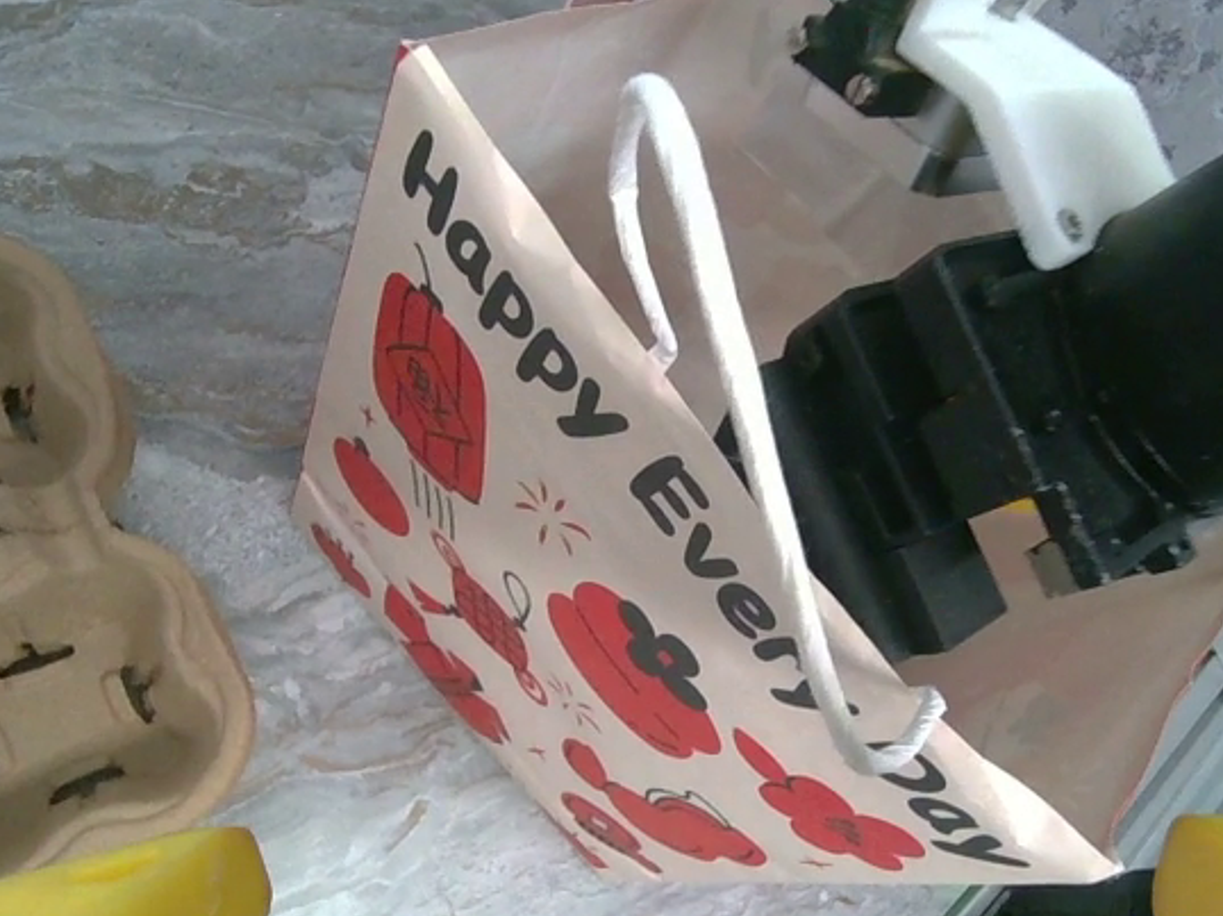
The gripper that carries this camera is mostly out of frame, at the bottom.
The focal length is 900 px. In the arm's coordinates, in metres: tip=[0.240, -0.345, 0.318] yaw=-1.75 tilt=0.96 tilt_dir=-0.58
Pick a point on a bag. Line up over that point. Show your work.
Bag: pixel (523, 512)
Spot straight below the gripper: (316, 903)
Offset right in the image ≈ 0.009 m
Offset up in the image ≈ 0.085 m
Image right, in the arm's axes = (cos(yaw), sin(yaw)) = (cos(-1.75), sin(-1.75)) = (-0.178, -0.984)
Image up, in the arm's axes = (-sin(yaw), cos(yaw)) = (0.984, -0.178)
Move = offset right × image right + offset up × image up = 0.009 × (-0.178, -0.984) + 0.085 × (0.984, -0.178) = (0.082, -0.024) m
Goal = tip + move = (0.240, -0.345) + (0.082, -0.024) = (0.322, -0.369) m
Length of the move = √(0.082² + (-0.024)²) = 0.085 m
Lined up before the move (within 0.02 m)? 0.085 ≥ 0.02, so no
